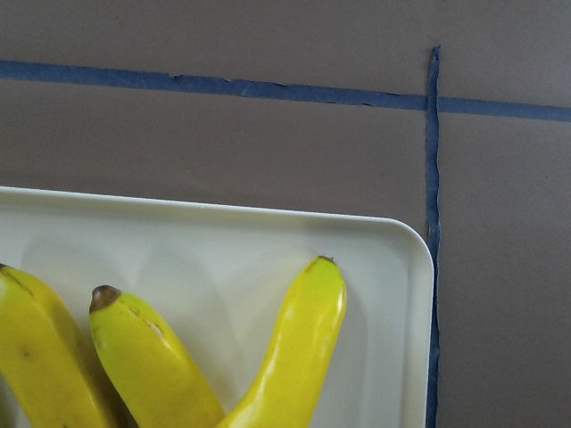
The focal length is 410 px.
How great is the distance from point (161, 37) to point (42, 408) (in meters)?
0.199

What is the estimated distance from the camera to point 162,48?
0.235m

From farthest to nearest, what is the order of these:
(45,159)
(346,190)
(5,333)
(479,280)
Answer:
(479,280) → (346,190) → (45,159) → (5,333)

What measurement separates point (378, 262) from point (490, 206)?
0.299 ft

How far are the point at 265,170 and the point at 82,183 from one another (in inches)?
3.97

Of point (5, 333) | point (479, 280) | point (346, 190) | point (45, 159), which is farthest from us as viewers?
point (479, 280)

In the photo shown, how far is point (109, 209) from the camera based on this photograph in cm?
22.5

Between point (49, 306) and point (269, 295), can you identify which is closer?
point (49, 306)

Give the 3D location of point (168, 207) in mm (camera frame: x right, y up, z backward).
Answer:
(-65, 5, -230)

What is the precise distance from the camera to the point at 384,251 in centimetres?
26.0

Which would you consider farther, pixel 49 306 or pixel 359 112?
pixel 359 112

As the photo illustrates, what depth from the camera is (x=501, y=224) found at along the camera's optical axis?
0.929ft

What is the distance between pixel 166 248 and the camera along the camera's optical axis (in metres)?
0.232

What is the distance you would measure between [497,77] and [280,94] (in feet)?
0.506

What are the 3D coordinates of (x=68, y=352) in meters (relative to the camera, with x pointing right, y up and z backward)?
(-0.101, -0.063, -0.191)

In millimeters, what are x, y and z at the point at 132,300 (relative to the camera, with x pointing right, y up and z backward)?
(-73, -40, -197)

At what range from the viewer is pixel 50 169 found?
8.70 inches

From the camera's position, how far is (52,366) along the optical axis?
186 millimetres

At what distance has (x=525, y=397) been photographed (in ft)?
0.934

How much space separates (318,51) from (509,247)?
0.604 feet

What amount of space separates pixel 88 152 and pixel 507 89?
0.894 ft

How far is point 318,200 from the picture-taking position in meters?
0.254

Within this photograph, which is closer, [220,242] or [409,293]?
[220,242]
